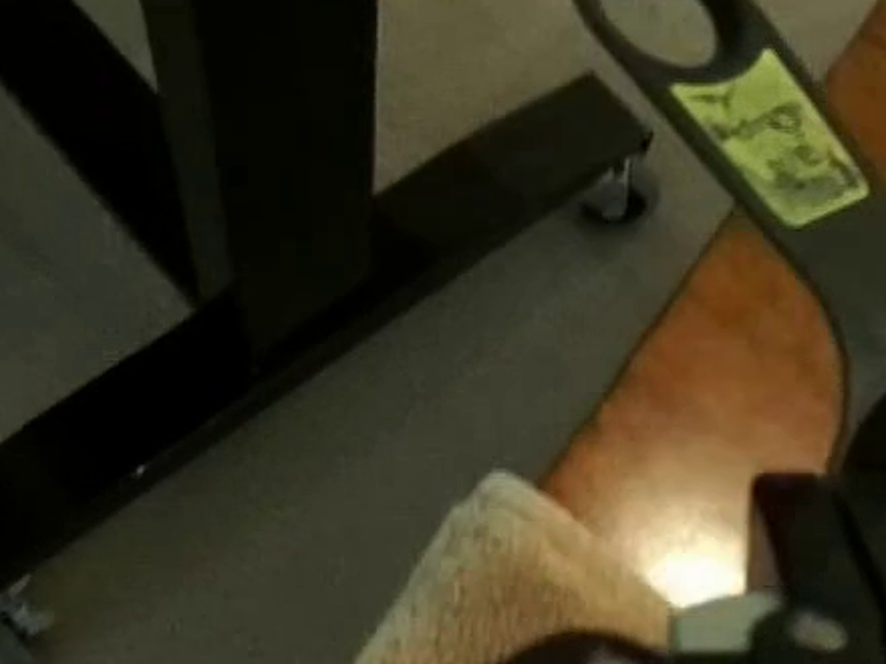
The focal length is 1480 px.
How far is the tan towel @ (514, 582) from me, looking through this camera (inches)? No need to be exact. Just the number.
11

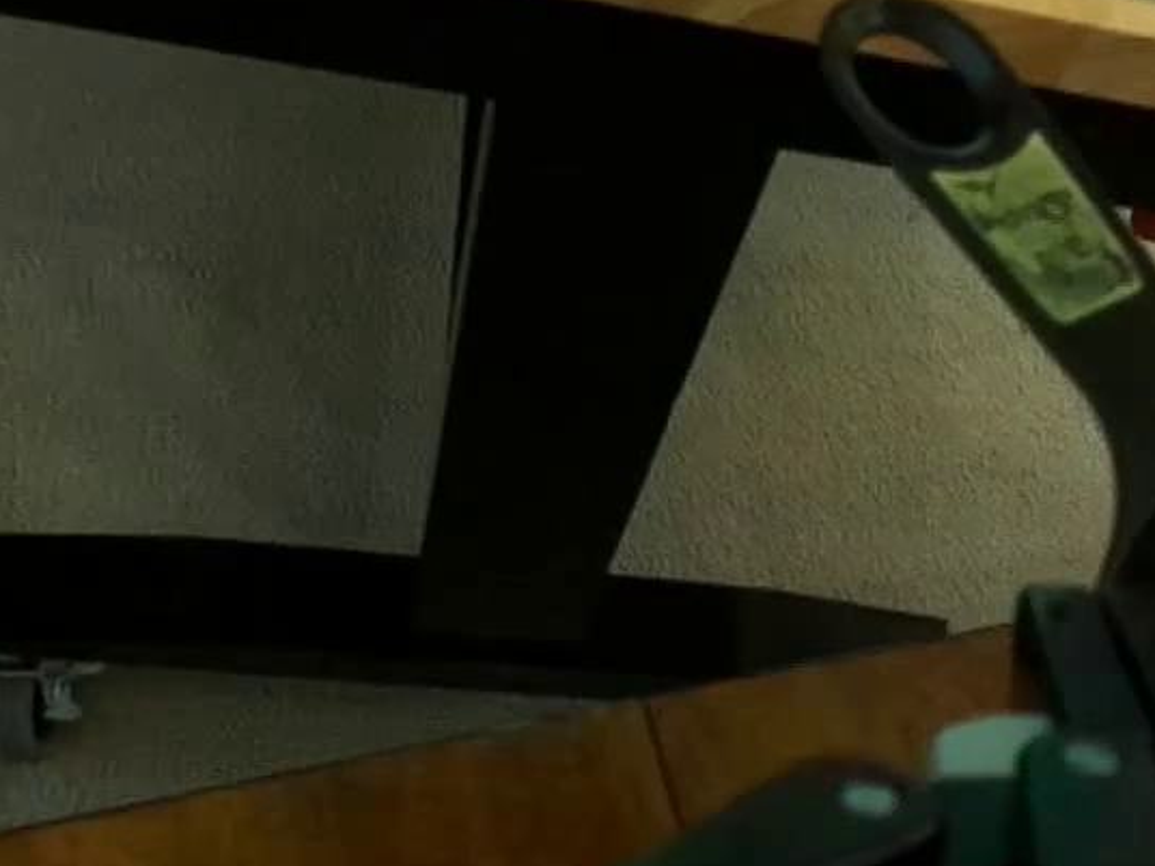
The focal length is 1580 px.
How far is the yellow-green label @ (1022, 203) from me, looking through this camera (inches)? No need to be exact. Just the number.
7

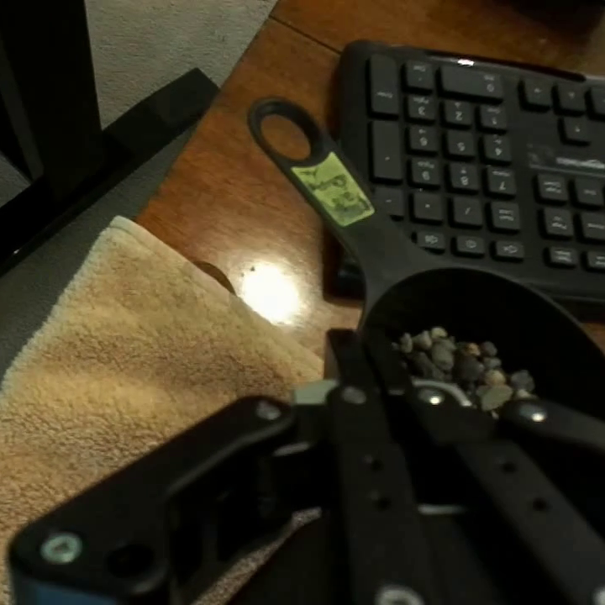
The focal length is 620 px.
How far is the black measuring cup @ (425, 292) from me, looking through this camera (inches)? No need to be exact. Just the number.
7

